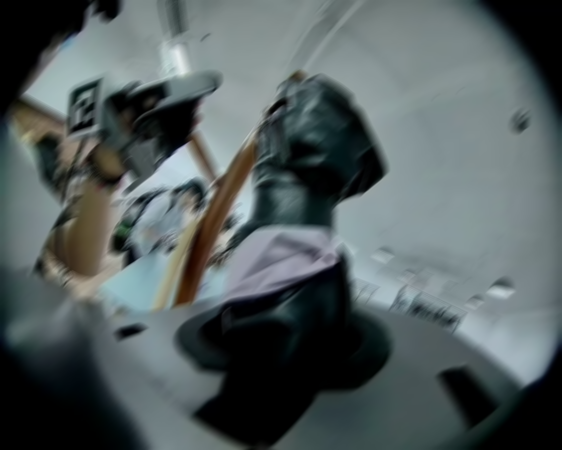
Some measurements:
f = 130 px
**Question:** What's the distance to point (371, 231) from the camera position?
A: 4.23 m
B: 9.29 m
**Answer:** A

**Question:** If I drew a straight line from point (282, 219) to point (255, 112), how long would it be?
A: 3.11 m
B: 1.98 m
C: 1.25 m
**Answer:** A

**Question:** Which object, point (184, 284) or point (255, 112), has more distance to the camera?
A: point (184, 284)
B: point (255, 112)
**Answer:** B

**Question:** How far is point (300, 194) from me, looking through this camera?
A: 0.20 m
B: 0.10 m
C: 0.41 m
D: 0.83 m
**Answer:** B

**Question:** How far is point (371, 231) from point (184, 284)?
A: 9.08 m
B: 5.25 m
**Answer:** B

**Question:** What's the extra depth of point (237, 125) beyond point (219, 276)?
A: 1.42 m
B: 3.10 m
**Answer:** A

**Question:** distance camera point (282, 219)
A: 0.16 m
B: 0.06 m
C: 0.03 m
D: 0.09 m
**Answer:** D

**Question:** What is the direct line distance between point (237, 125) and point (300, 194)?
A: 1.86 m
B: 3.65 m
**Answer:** B

